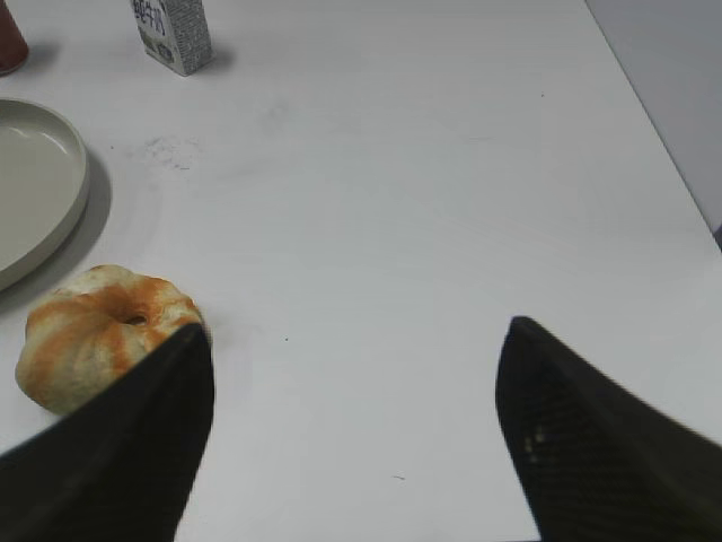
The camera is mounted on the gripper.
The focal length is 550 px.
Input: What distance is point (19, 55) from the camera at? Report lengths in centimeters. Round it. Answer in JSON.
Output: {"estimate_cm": 58}
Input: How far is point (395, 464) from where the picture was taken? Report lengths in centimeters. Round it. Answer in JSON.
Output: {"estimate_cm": 33}
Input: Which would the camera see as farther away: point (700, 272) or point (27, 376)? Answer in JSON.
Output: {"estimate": "point (700, 272)"}
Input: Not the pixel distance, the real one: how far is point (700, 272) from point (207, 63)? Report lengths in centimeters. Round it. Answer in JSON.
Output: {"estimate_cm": 49}
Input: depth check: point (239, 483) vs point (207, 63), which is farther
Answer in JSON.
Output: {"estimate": "point (207, 63)"}
